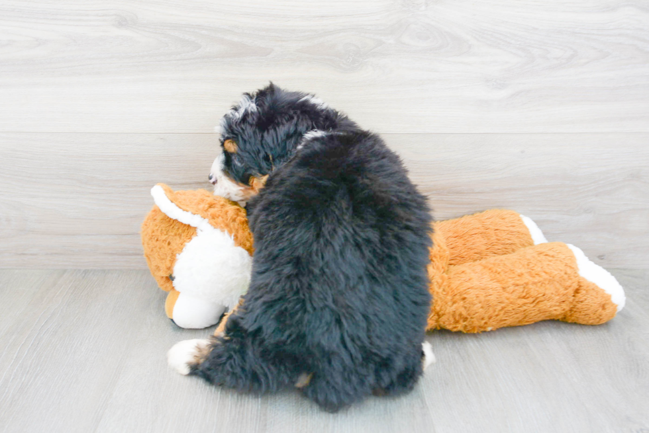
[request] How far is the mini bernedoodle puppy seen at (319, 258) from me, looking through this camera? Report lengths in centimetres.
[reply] About 50.9 cm
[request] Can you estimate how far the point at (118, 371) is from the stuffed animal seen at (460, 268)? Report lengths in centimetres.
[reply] About 36.7 cm
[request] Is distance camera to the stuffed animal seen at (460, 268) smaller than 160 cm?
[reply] Yes
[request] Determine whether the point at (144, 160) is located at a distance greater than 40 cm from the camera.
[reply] Yes
